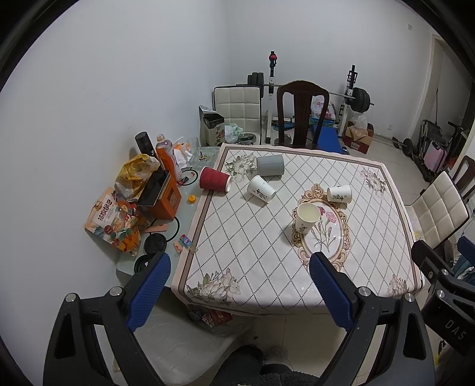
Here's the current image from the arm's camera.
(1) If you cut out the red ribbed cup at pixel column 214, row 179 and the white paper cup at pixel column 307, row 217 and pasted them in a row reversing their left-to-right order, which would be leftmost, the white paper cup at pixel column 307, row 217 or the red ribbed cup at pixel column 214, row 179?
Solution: the white paper cup
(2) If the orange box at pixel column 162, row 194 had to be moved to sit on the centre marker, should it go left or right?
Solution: right
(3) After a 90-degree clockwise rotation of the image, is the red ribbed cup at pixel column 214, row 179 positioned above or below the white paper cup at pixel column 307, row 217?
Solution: above
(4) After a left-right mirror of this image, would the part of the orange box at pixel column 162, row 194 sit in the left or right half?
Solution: right
